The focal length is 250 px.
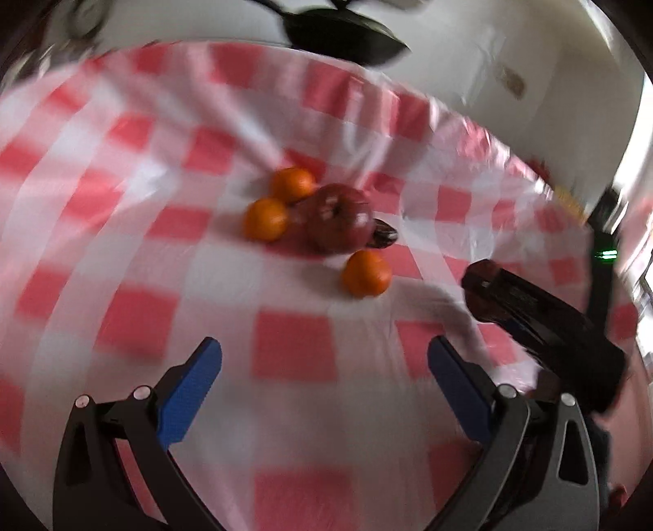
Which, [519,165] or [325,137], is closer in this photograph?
[325,137]

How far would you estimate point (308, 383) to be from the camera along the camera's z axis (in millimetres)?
148

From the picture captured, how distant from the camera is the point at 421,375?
0.572 feet

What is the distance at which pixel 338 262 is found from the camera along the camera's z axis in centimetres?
23.7

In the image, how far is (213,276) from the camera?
18.2 centimetres

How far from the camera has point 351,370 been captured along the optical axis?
0.163m

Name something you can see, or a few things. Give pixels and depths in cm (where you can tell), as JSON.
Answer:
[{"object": "dark brown fruit", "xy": [381, 237], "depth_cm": 25.3}, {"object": "black pan", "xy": [338, 36]}]

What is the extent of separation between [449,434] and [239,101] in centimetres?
36.6

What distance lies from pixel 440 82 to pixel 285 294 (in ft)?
7.520

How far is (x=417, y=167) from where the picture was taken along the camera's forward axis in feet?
0.958

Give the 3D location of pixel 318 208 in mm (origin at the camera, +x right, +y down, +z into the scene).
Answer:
(-6, -51, 211)

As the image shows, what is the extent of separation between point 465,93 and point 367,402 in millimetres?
2367

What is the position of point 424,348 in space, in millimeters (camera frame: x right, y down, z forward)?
(84, 68, 194)

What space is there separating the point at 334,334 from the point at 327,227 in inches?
3.39

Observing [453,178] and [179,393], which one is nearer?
[179,393]

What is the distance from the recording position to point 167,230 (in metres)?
0.199

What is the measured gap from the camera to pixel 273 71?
196 mm

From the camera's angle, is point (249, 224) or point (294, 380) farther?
point (249, 224)
